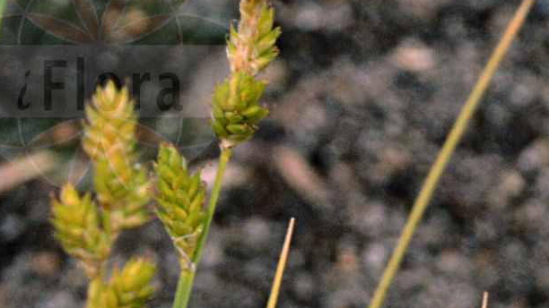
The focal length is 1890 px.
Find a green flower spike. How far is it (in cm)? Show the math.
Pixel: (117, 158)
Opposite edges: (104, 84), (127, 228)
Apparent size = √((127 − 104)² + (228 − 84)²) = 146 px
Actual size ≈ 1.3 cm
Depth = focal length × actual size / apparent size = 1890 × 1.3 / 146 = 16.8 cm
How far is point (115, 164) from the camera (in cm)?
16.6
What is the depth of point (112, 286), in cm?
16.7
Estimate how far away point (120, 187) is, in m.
0.166
